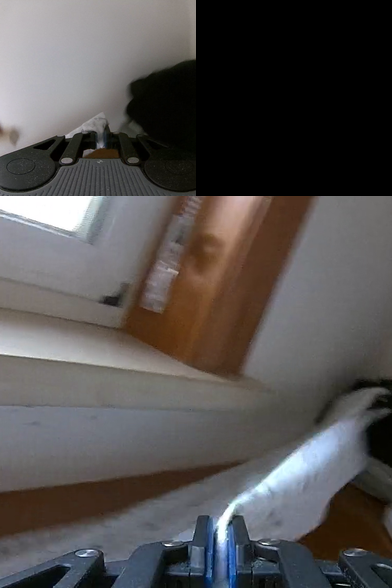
Looking at the tabletop near 349,518 and pixel 250,392, the one further back is the tabletop near 349,518.
Pixel 69,516 lies at roughly 10.0 inches from the camera.
Looking through the camera, pixel 91,475 is about 12.1 inches away.
For pixel 124,252 versus pixel 253,364, the deeper object is pixel 253,364.
